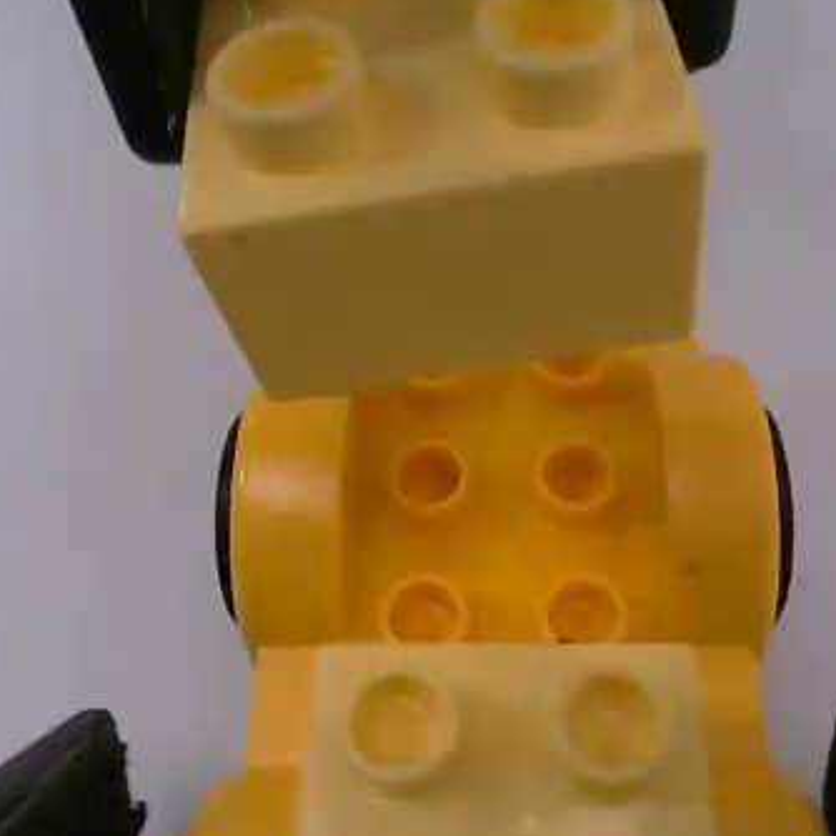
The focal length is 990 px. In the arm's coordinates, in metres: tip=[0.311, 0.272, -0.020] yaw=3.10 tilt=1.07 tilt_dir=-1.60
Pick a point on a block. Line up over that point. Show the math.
Block: pixel (449, 153)
Spot straight below the gripper: (478, 761)
Error right in the image ≈ -0.001 m
Error up in the image ≈ 0.020 m
Image right, in the arm's axes = (cos(yaw), sin(yaw)) = (cos(3.10), sin(3.10)) = (-0.999, 0.042)
Image up, in the arm's axes = (-sin(yaw), cos(yaw)) = (-0.042, -0.999)
Move = error right × image right + error up × image up = -0.001 × (-0.999, 0.042) + 0.020 × (-0.042, -0.999) = (0.000, -0.020) m
New position = tip + move = (0.311, 0.272) + (0.000, -0.020) = (0.311, 0.252) m
Distance to move = √(0.000² + (-0.020)²) = 0.02000 m
Lined up to begin with (within 0.02 m)? 0.02000 ≥ 0.02, so no
